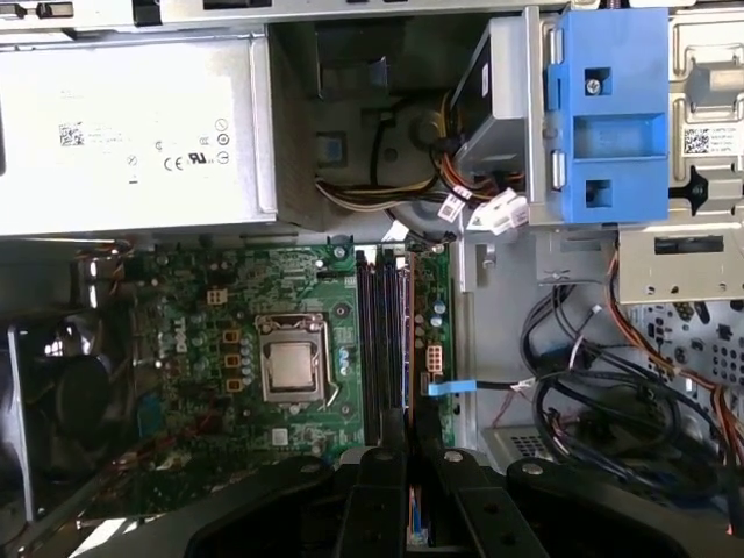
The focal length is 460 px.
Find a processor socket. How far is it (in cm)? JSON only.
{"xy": [286, 369], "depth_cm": 34.0}
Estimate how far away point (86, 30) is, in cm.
18.2
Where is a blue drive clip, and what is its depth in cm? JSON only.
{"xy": [603, 117], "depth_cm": 18.1}
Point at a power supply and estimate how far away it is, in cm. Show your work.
Position in the image: (127, 129)
Opposite edges: (156, 33), (161, 227)
Span in the image = sqrt((161 - 156)**2 + (227 - 33)**2) = 194 px
Actual span ~ 8.0 cm
Distance = focal length * actual span / span in the image = 460 * 8.0 / 194 = 19.0 cm
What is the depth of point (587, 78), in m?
0.18
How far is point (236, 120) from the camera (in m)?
0.19
